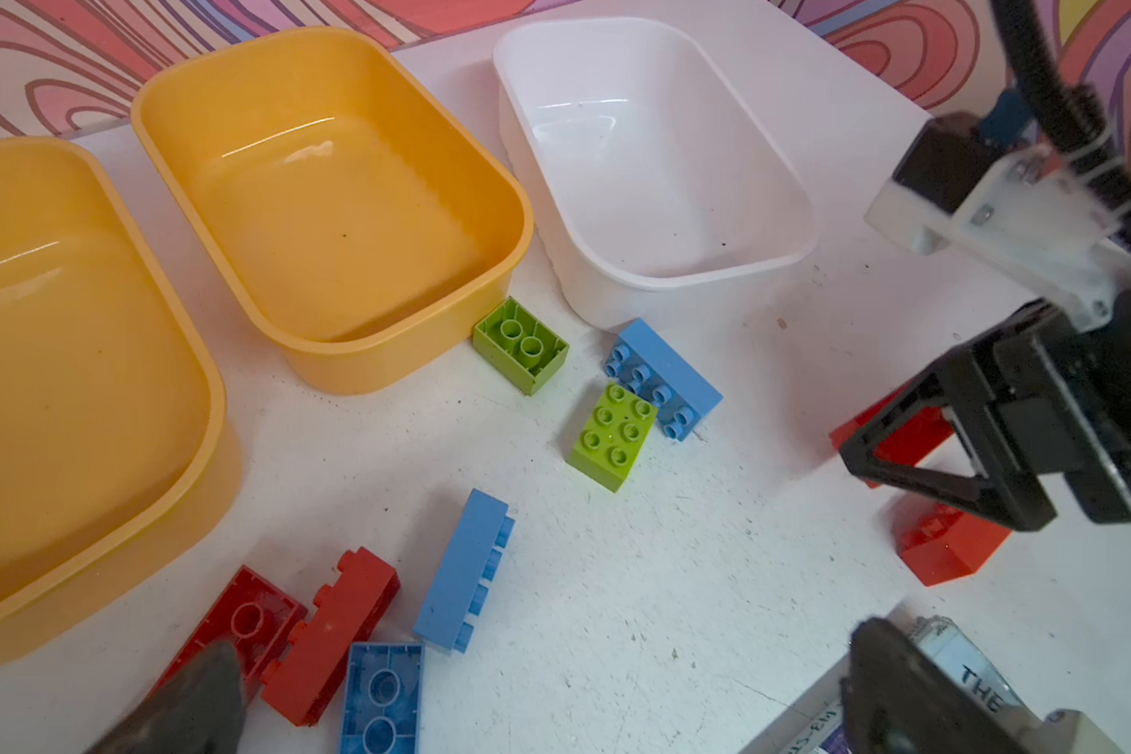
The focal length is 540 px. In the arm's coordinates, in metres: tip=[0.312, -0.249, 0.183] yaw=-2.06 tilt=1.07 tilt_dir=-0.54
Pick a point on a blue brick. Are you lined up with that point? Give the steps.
Blue brick: pixel (457, 595)
Spot straight below the gripper: (462, 729)
Error right in the picture: about -0.005 m
Error up in the picture: about 0.045 m
Picture right, in the arm's axes = (cos(yaw), sin(yaw)) = (cos(-2.06), sin(-2.06)) = (-0.470, -0.883)
Picture up, in the arm's axes = (-sin(yaw), cos(yaw)) = (0.883, -0.470)
Move = error right * picture right + error up * picture up = -0.005 * (-0.470, -0.883) + 0.045 * (0.883, -0.470) = (0.042, -0.017) m
Goal = tip + move = (0.312, -0.249) + (0.042, -0.017) = (0.354, -0.266) m
Length of the move = sqrt(0.042^2 + (-0.017)^2) = 0.045 m
Lined up (within 0.02 m)? 0.045 >= 0.02, so no
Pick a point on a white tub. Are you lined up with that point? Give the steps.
White tub: pixel (668, 197)
Spot straight below the gripper: (462, 729)
Error right in the picture: about 0.148 m
Error up in the picture: about 0.325 m
Picture right, in the arm's axes = (cos(yaw), sin(yaw)) = (cos(-2.06), sin(-2.06)) = (-0.470, -0.883)
Picture up, in the arm's axes = (-sin(yaw), cos(yaw)) = (0.883, -0.470)
Move = error right * picture right + error up * picture up = 0.148 * (-0.470, -0.883) + 0.325 * (0.883, -0.470) = (0.217, -0.283) m
Goal = tip + move = (0.312, -0.249) + (0.217, -0.283) = (0.529, -0.532) m
Length of the move = sqrt(0.217^2 + (-0.283)^2) = 0.357 m
Lined up (within 0.02 m)? 0.357 >= 0.02, so no
